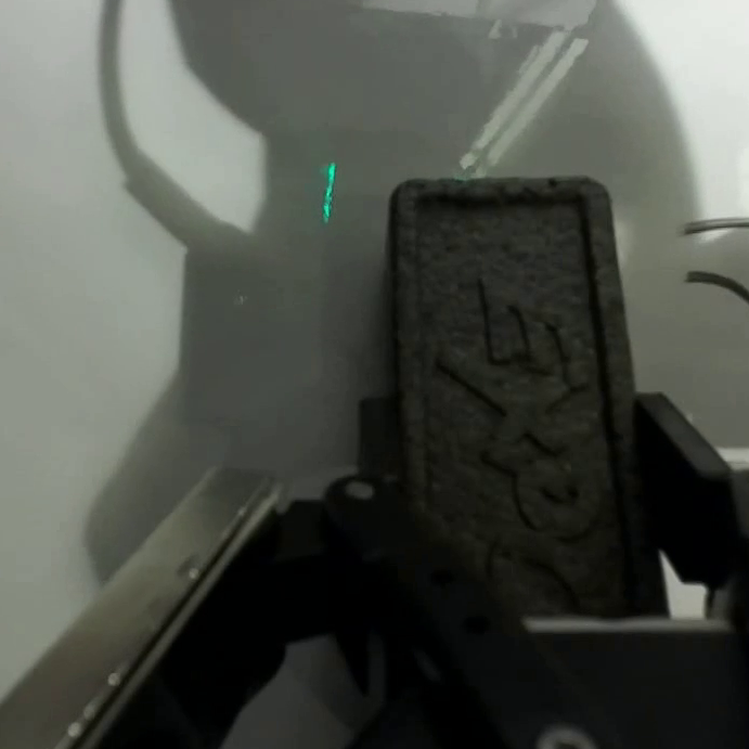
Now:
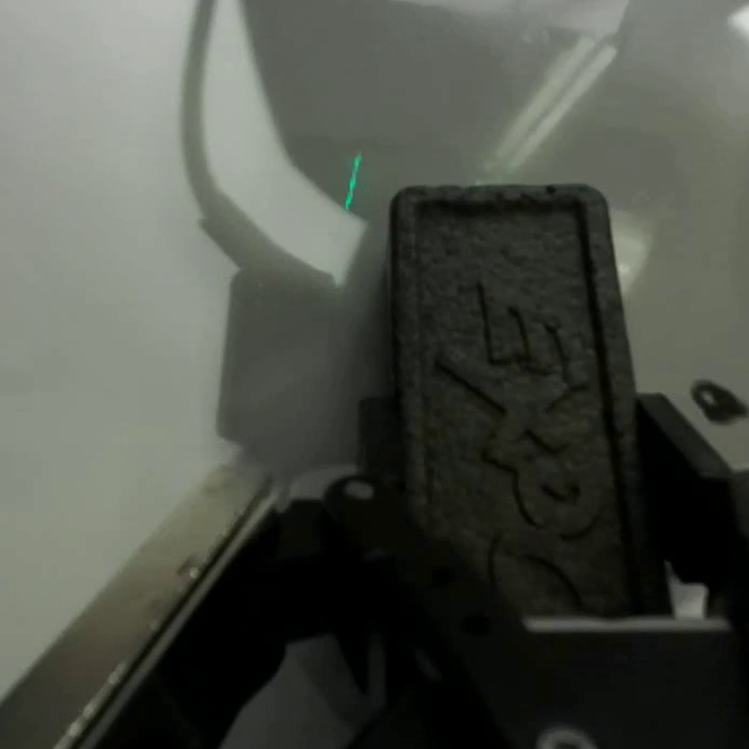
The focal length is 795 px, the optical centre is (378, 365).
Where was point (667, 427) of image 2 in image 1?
on the gripper
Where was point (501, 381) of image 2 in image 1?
moved
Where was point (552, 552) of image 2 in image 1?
moved
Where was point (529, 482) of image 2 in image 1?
moved
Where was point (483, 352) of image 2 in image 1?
moved
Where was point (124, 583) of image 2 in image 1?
on the gripper
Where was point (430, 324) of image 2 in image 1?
moved
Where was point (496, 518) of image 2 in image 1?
moved
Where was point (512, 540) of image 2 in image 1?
moved
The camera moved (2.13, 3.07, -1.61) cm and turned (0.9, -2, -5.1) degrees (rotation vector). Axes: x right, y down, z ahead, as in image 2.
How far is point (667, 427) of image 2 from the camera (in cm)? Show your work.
In image 1: it moves with the camera, so can't triangulate
Depth ≈ 14.9 cm
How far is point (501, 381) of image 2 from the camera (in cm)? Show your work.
In image 1: it moved, so can't triangulate
Depth ≈ 15.8 cm
